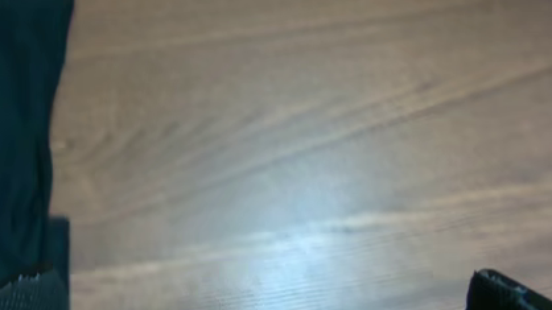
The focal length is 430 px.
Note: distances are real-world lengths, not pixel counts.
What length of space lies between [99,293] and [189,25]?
27.5cm

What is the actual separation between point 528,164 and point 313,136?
0.214 m

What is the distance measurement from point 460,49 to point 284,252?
0.298m

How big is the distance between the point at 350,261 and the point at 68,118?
11.38 inches

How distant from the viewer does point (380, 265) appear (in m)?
0.375

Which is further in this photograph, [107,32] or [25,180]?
[107,32]

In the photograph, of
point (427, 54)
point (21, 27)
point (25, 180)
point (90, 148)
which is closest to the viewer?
point (25, 180)

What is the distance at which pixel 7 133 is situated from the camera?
14.56 inches

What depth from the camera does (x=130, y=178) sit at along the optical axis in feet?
1.251

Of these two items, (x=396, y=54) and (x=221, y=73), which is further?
(x=396, y=54)

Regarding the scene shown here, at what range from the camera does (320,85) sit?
437mm

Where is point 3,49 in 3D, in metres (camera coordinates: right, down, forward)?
(-0.264, -0.102, 0.401)

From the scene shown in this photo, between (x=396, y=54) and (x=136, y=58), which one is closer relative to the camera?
(x=136, y=58)

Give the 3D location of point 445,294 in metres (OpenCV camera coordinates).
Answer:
(0.143, 0.118, 0.371)

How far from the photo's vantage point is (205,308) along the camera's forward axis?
34.8 cm

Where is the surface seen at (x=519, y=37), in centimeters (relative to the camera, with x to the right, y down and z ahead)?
(27.8, -13.4, 48.6)

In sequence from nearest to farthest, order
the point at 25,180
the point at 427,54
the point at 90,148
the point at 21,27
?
the point at 25,180 → the point at 90,148 → the point at 21,27 → the point at 427,54

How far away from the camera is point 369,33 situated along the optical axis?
469mm

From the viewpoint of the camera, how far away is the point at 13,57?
1.311 feet

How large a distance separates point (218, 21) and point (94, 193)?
0.218 meters

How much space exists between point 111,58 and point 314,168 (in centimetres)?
23.1

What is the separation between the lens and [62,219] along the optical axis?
359mm

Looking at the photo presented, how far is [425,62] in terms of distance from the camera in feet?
1.512
